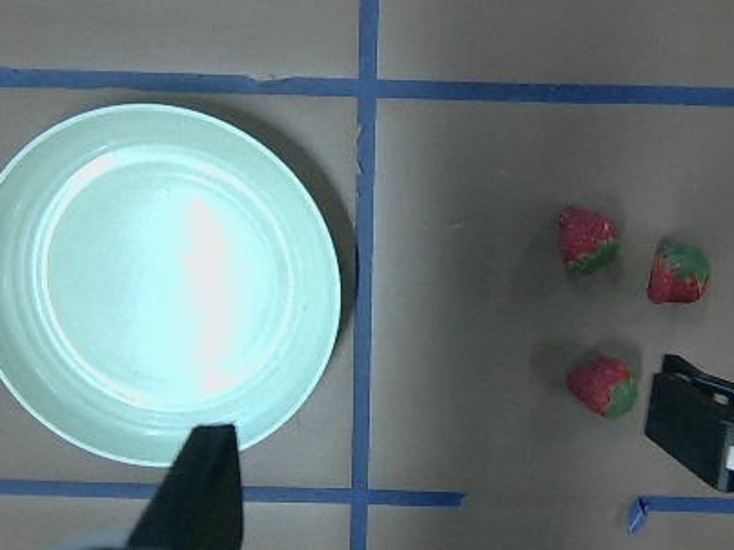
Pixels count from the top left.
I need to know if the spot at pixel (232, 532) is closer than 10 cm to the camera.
No

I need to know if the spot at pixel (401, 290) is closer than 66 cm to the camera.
Yes

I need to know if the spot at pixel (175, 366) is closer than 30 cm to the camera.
No

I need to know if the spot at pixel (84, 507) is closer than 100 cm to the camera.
Yes

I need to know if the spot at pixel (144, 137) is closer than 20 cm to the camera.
No

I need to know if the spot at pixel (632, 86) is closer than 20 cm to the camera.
No

